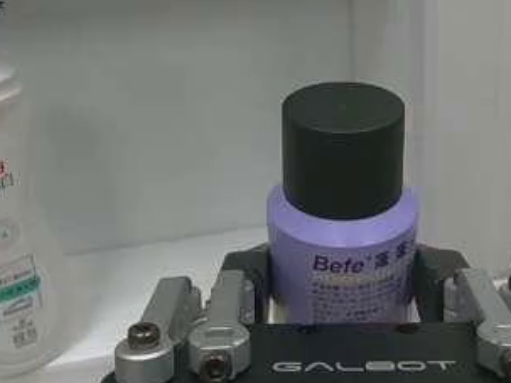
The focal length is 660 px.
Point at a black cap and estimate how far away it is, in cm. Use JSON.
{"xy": [341, 125], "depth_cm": 16.7}
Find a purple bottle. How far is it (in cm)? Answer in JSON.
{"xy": [341, 213], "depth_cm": 17.4}
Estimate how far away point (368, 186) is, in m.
0.172
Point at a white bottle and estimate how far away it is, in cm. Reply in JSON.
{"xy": [4, 291], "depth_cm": 25.2}
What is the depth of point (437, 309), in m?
0.178
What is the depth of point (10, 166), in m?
0.242
